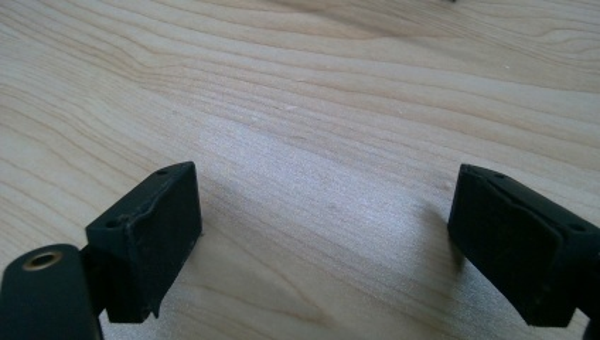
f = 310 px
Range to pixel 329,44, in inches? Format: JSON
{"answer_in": 5.4}
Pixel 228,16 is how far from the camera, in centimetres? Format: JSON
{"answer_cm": 14.7}
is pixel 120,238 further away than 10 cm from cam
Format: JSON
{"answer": false}
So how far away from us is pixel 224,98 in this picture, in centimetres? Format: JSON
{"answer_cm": 12.4}
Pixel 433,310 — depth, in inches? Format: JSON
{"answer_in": 3.5}
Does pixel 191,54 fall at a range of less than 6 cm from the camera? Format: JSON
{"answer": false}
